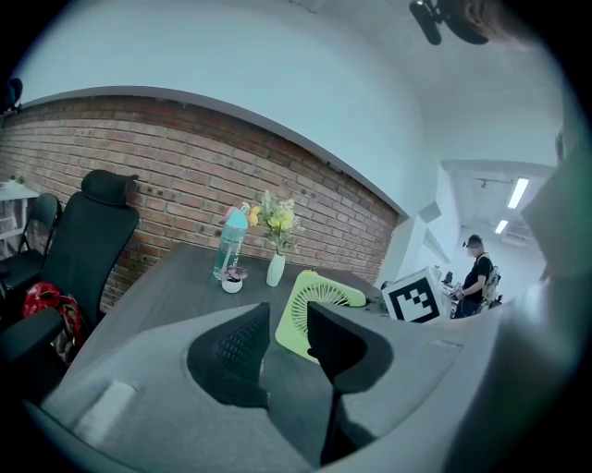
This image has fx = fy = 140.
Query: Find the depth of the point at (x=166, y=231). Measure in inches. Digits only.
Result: 21.9
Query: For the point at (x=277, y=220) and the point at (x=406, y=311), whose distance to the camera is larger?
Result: point at (x=277, y=220)
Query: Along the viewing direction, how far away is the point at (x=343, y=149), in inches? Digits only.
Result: 27.6
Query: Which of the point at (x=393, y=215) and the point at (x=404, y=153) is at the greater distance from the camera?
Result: point at (x=393, y=215)
